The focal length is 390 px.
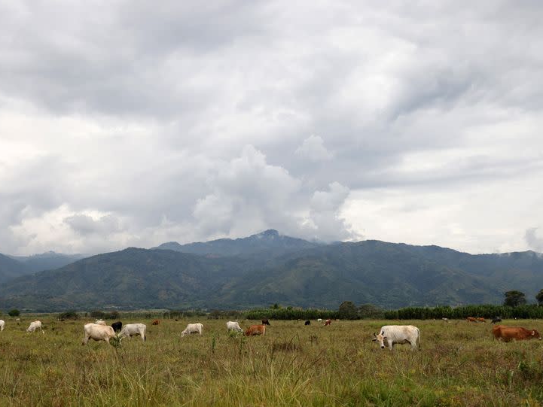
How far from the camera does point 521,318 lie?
59587 mm

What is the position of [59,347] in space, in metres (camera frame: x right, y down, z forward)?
(-11.03, 7.50, 20.10)

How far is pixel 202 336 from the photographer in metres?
29.7

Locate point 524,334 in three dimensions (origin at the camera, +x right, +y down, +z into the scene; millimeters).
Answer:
(14423, 7506, 22409)

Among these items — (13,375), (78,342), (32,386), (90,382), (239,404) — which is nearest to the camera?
(239,404)

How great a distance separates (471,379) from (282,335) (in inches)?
791

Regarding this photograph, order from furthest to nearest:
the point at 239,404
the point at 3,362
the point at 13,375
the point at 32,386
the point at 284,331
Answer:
the point at 284,331
the point at 3,362
the point at 13,375
the point at 32,386
the point at 239,404

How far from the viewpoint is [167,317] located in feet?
239

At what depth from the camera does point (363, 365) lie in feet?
30.1

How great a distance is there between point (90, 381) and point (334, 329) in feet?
106

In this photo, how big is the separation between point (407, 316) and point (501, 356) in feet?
194

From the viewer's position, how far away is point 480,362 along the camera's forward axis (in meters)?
11.6

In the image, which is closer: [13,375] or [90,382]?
[90,382]

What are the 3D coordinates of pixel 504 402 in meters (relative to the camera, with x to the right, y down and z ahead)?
(3.74, 3.22, 6.32)

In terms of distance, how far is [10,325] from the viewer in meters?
43.9

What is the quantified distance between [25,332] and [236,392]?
111 feet

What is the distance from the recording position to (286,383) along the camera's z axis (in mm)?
6073

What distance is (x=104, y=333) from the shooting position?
23.7m

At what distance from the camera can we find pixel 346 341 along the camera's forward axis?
2269 centimetres

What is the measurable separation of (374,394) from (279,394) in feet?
5.86

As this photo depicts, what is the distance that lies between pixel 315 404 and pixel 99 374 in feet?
16.2

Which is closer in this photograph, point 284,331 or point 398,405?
point 398,405

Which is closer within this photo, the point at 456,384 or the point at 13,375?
the point at 456,384
